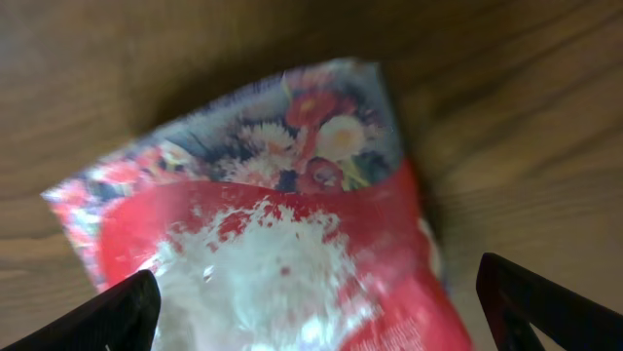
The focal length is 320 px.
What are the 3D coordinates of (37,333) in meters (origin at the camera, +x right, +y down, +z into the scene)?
(-0.053, 0.031, 0.061)

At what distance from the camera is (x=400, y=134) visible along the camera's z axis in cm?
14.5

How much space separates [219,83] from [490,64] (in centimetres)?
12.2

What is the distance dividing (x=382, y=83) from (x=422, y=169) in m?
0.044

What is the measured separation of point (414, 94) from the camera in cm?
14.1

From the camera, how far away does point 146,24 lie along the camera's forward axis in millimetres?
152

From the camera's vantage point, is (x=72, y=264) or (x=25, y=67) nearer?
(x=25, y=67)

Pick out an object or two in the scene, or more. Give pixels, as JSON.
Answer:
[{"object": "pack", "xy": [263, 224]}]

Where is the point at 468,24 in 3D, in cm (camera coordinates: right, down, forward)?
(6.8, -6.3, 13.2)

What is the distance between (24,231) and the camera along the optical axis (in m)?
0.187

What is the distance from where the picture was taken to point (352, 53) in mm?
141

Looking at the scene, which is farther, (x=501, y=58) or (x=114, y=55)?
(x=114, y=55)

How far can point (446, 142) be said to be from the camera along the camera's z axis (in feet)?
0.468

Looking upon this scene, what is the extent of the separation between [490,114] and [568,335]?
3.90 inches

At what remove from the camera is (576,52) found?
12.9cm

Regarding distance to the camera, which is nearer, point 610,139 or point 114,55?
point 610,139

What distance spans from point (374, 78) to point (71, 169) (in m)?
0.169

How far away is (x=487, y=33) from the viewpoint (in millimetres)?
132
